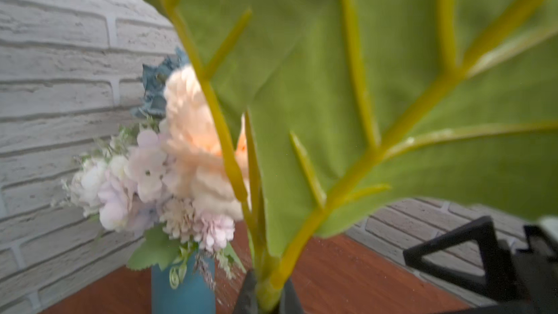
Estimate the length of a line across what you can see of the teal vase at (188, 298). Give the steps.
True size ~ 9.0 cm
Edge pixels: (151, 298), (215, 298)
Size in pixels = 215 - 151 = 64 px
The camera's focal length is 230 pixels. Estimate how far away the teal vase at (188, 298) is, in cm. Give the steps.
Distance = focal length * true size / size in pixels = 230 * 9.0 / 64 = 32.3 cm
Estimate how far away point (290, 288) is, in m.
0.078
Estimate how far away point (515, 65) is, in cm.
4.4
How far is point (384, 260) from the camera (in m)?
0.556
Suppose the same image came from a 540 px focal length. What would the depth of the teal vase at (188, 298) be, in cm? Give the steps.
Distance = focal length * true size / size in pixels = 540 * 9.0 / 64 = 75.9 cm
